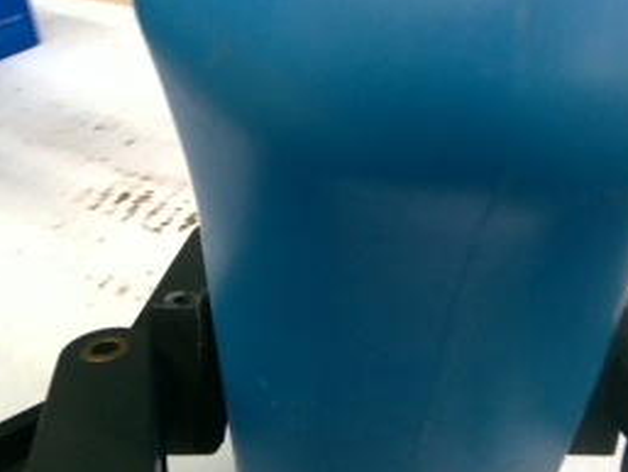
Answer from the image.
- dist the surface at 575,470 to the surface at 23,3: 49 centimeters
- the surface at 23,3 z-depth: 43 centimeters
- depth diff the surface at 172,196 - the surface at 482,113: 26 centimeters
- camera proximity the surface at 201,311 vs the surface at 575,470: The surface at 201,311
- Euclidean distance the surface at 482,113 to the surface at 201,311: 5 centimeters
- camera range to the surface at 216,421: 8 centimeters
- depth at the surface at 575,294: 5 centimeters
